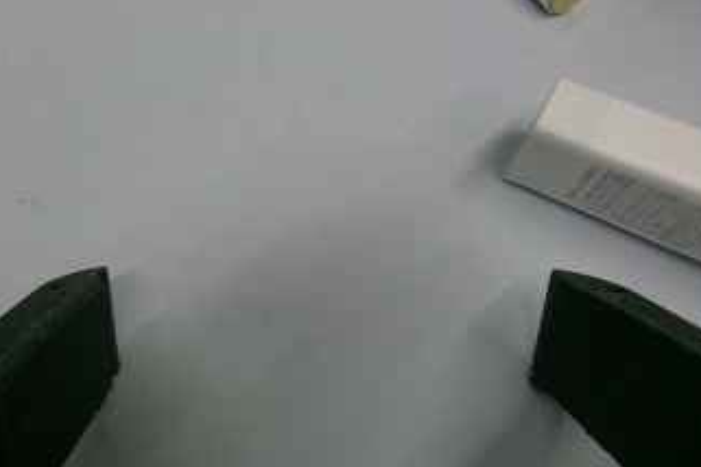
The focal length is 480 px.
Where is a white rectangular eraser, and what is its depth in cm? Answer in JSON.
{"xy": [619, 162], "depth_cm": 10.0}
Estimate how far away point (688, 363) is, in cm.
6.0
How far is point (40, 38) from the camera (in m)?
0.15
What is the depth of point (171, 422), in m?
0.10
